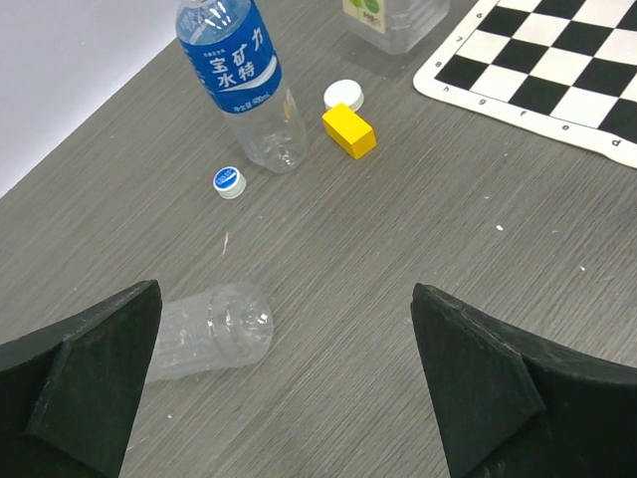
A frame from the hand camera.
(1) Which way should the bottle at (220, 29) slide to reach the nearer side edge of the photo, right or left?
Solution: left
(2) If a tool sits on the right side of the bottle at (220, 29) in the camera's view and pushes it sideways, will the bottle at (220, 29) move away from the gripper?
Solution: yes
